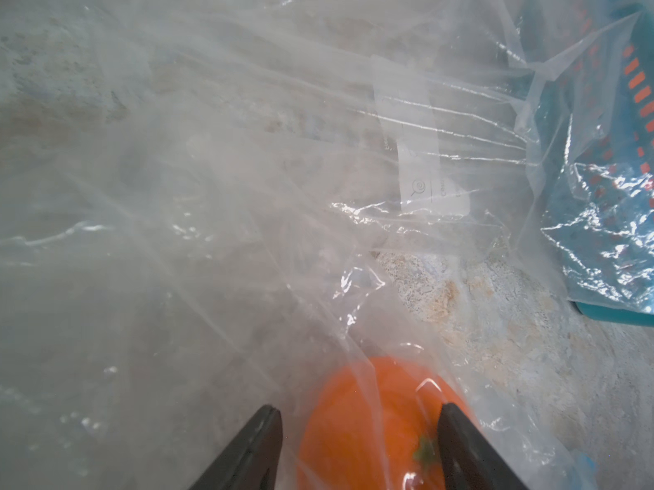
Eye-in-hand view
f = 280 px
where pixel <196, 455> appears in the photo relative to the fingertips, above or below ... below
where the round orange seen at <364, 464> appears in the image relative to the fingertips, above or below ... below
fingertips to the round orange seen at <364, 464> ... 0.015 meters
